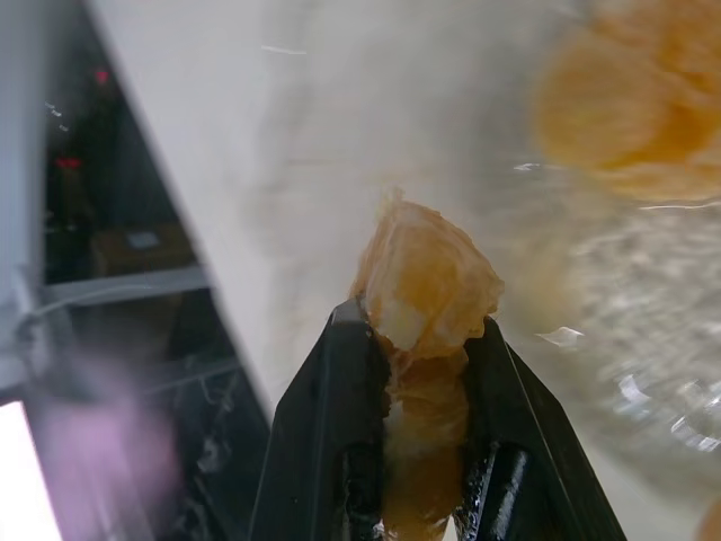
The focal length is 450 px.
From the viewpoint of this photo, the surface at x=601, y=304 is 4.9 inches away.
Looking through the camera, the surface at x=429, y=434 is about 2.7 inches away.
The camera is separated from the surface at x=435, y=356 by 2.7 inches.
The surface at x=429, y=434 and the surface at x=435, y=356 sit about 0.5 inches from each other.
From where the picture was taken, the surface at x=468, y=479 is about 2.6 inches away.
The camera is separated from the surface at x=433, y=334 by 2.7 inches.
